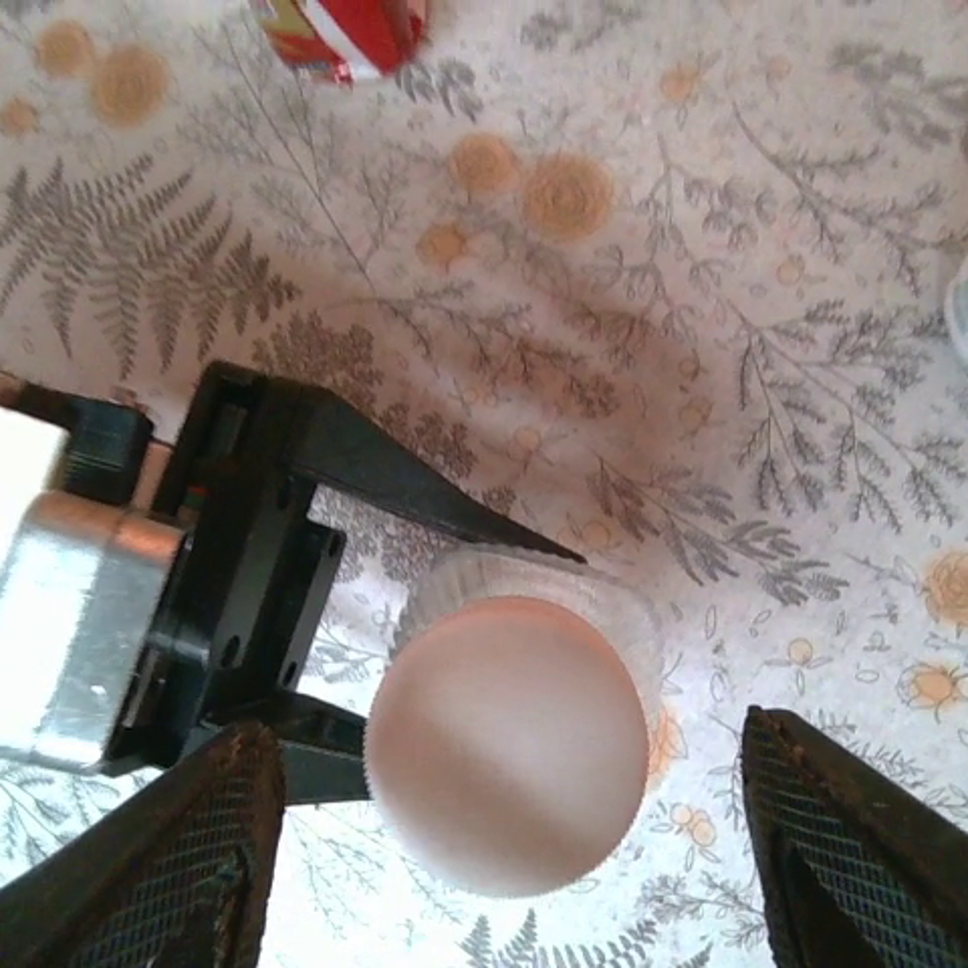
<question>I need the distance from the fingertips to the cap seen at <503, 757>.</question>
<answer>1.1 cm</answer>
